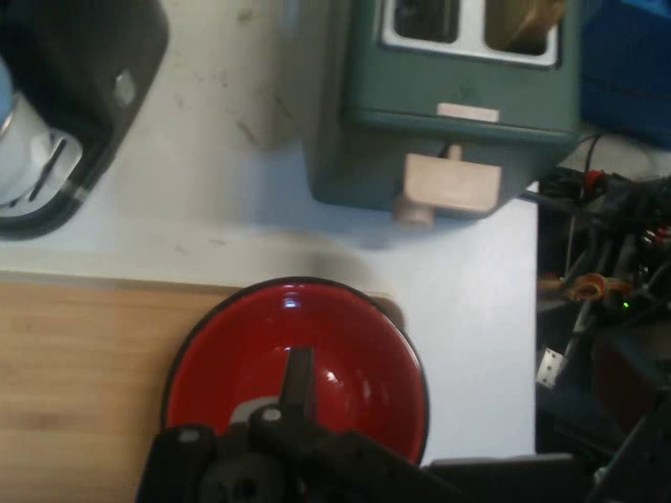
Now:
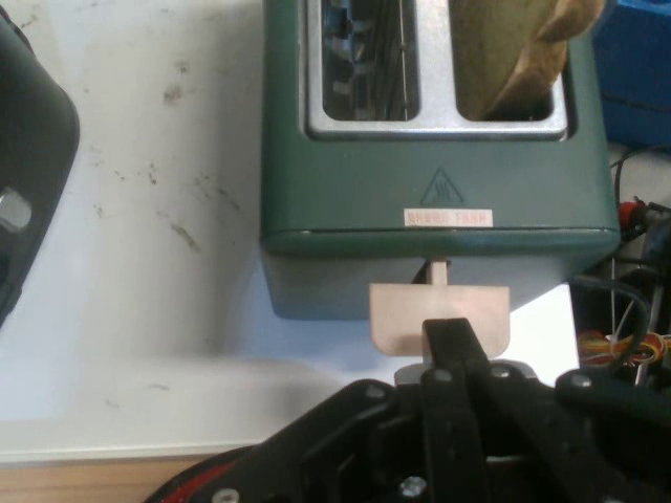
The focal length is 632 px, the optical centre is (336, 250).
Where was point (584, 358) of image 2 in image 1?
[540, 295]
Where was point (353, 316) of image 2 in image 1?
[374, 205]
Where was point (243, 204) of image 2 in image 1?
[294, 112]
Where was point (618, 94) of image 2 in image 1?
[599, 78]
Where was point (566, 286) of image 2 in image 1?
[535, 205]
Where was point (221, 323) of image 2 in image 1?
[270, 201]
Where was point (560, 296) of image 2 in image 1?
[531, 212]
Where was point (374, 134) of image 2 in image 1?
[425, 50]
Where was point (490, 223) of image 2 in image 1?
[495, 120]
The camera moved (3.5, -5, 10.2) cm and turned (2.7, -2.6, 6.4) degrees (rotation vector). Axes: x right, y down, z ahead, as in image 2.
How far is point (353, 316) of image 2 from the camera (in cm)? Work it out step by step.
Match in image 1: (374, 205)
Lens distortion: small
With the camera's turn undone = (374, 205) rotated by (-2.7, 2.6, -6.4) degrees = (399, 229)
Shift in y = 229 − 316 = -87 px
Pixels from centre = 229 − 250 = -21 px
Depth = (focal length × move down − pixels from centre × move ahead) / shift = (632 × (-5) − (-21) × 10.2) / (-87) = (-3160 − (-214.2)) / (-87) = -2945.8 / (-87) = 33.9 cm
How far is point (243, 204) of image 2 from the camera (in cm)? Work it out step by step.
Match in image 1: (294, 112)
Lens distortion: small
With the camera's turn undone = (294, 112) rotated by (-2.7, 2.6, -6.4) degrees = (310, 147)
Shift in x = 310 − 243 = 67 px
Pixels from centre = 310 − 336 = -26 px
Depth = (focal length × move right − pixels from centre × move ahead) / shift = (632 × 3.5 − (-26) × 10.2) / 67 = (2212 − (-265.2)) / 67 = 2477.2 / 67 = 37.0 cm
